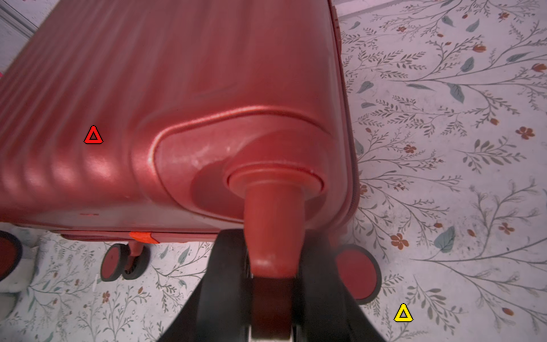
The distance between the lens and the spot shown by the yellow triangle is 0.219 meters.
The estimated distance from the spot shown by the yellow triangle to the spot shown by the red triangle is 0.319 meters.
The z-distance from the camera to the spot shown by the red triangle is 0.095 meters.
